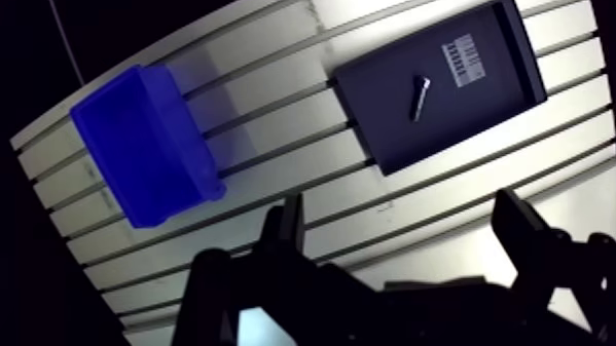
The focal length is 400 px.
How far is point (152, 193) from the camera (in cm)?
44.9
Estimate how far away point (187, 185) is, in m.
0.452
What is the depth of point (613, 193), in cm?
45.1
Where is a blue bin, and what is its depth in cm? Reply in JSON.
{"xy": [143, 147], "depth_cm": 44.0}
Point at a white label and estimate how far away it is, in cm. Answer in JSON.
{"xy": [464, 61], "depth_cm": 40.5}
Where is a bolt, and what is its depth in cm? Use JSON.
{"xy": [421, 97], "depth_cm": 40.8}
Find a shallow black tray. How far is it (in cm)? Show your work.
Position in the image: (492, 94)
Edges: (417, 32), (466, 139)
Size in the image = sqrt((466 - 417)**2 + (139 - 32)**2) = 118 px
True size ~ 12.9 cm
Depth = focal length * true size / size in the image = 400 * 12.9 / 118 = 43.7 cm
